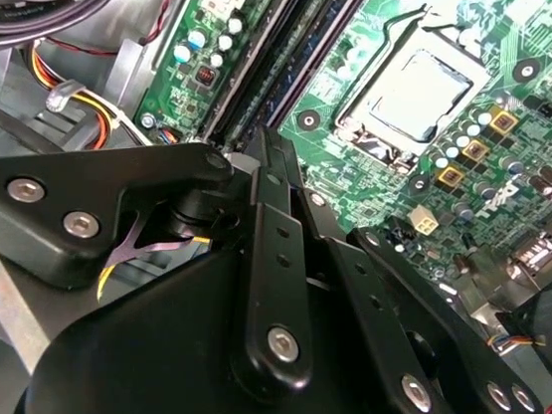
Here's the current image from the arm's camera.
- Confirm or deny: the silver chip is wider than 6 centimetres.
- no
- how far away is the silver chip from the camera in this shot
Use centimeters. No need to be exact.
- Roughly 19 centimetres from the viewpoint.
